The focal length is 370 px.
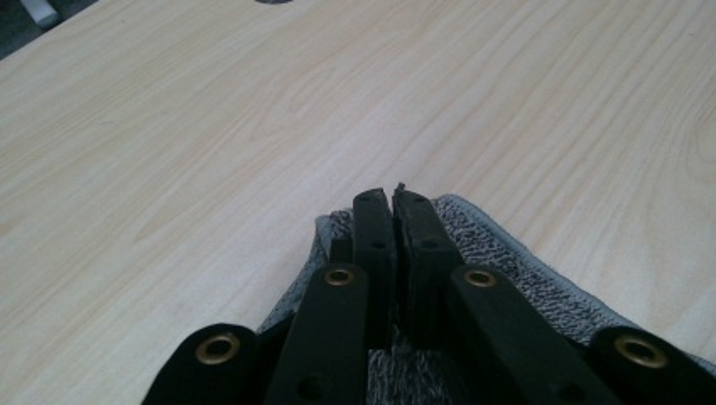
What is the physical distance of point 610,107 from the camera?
0.187 m

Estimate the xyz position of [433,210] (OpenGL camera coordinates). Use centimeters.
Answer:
(2.0, -0.2, -9.7)

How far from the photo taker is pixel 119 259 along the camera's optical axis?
170mm

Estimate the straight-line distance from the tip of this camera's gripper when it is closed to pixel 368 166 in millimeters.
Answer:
73

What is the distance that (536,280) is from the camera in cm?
11.2

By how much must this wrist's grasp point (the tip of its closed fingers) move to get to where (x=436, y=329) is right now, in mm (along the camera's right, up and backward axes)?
(8, -21, 32)

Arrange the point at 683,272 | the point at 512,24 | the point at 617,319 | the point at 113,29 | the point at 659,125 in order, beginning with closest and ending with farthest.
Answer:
the point at 617,319 < the point at 683,272 < the point at 659,125 < the point at 512,24 < the point at 113,29

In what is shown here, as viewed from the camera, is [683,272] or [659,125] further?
[659,125]

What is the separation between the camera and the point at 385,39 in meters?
0.217

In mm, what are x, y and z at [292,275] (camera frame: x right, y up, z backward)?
(-29, -32, -161)

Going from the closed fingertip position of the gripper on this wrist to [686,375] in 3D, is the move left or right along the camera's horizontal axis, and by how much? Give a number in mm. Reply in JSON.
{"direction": "right", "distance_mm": 39}

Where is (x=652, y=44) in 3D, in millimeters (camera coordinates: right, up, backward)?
(163, 88, -202)

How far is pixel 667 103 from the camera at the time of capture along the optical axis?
18.5cm

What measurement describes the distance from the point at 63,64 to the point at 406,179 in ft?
0.742

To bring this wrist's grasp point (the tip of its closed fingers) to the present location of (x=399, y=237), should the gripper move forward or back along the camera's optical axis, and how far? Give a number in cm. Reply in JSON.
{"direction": "back", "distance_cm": 1.8}

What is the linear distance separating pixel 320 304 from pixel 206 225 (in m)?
0.126

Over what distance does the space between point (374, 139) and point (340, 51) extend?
2.59 inches

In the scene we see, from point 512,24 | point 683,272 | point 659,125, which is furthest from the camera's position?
point 512,24

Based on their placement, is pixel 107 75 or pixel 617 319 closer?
pixel 617 319

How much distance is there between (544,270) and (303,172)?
115 mm

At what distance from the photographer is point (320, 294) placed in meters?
0.069

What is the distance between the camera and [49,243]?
175 mm

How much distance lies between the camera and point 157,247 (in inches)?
6.73

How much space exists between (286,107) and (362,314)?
16.0 centimetres

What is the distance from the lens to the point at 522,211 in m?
0.166

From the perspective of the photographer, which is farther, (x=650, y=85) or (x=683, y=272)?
(x=650, y=85)

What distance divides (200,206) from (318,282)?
0.127 metres
